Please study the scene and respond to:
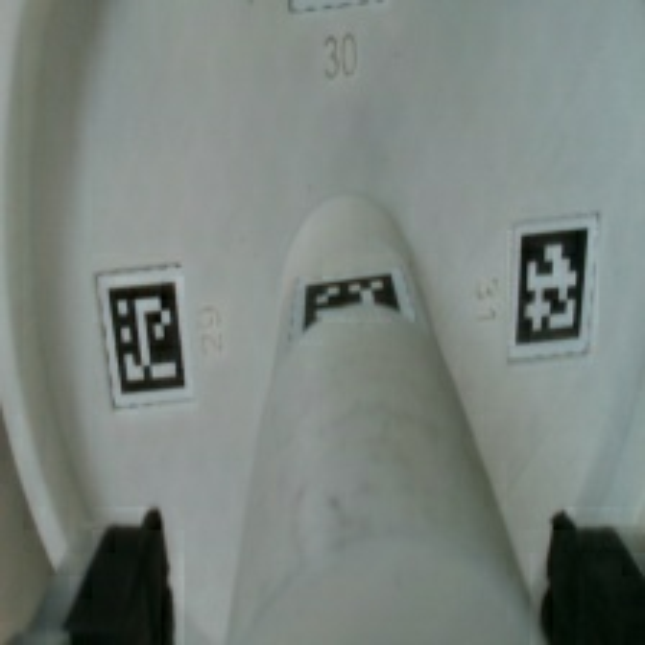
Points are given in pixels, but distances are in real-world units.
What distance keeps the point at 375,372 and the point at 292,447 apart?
14 millimetres

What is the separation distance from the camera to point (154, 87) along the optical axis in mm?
128

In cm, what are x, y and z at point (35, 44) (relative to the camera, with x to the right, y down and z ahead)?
(-7.8, -4.1, 12.1)

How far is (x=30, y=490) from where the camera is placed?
0.142m

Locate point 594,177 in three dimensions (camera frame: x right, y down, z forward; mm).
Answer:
(79, -23, 135)

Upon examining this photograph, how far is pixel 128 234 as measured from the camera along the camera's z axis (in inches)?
5.37

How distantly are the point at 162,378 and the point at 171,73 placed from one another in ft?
0.175

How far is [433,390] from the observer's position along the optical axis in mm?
70

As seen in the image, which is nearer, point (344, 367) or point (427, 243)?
point (344, 367)

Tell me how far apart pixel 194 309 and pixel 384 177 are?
63mm

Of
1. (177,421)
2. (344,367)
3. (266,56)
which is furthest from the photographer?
(177,421)

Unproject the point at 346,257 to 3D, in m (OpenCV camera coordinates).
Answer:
(0.005, -0.009, 0.119)

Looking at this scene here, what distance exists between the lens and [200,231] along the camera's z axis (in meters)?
0.136

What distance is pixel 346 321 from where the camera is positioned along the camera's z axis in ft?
0.267

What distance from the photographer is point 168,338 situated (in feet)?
0.470

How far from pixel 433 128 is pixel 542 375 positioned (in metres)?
0.059

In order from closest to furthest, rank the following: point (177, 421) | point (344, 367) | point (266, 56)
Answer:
1. point (344, 367)
2. point (266, 56)
3. point (177, 421)

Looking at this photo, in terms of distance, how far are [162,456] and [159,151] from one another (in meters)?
0.057

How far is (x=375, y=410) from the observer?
0.063 meters

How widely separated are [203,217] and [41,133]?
46 millimetres

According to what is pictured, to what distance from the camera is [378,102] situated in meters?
0.130

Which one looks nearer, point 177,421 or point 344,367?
point 344,367
